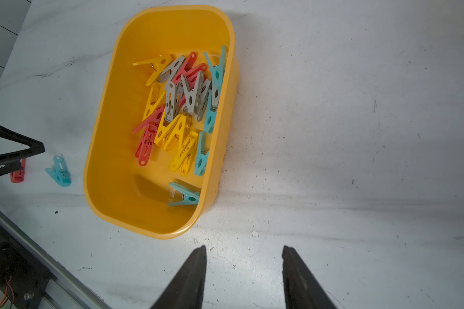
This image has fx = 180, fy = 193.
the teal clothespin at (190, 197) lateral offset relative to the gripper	Left: 2.9 in.
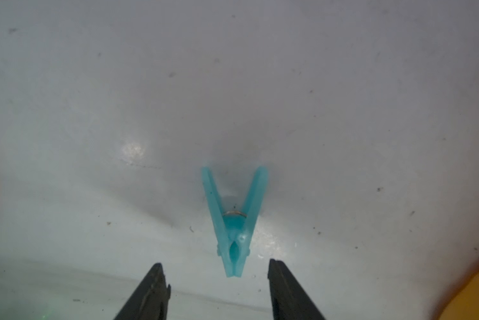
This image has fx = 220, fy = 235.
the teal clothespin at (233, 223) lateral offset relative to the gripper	Right: 0.5 in.
